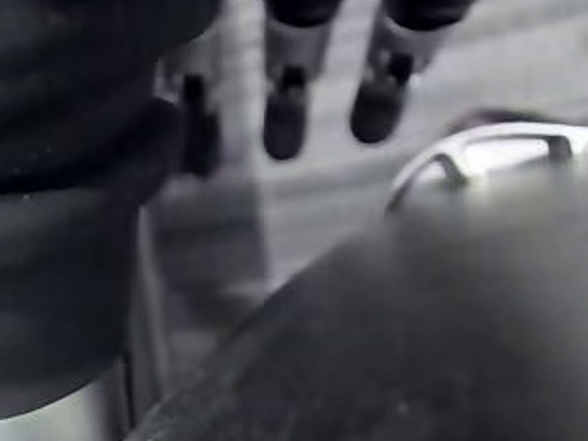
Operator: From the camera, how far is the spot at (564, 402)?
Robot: About 8.0 centimetres.
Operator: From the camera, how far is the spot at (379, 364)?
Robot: About 8.0 centimetres.
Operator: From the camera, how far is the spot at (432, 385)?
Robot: About 8.8 centimetres.
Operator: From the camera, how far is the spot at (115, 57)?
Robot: About 5.3 centimetres.
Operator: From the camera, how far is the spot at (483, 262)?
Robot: About 13.8 centimetres.
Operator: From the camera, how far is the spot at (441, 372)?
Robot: About 9.1 centimetres.
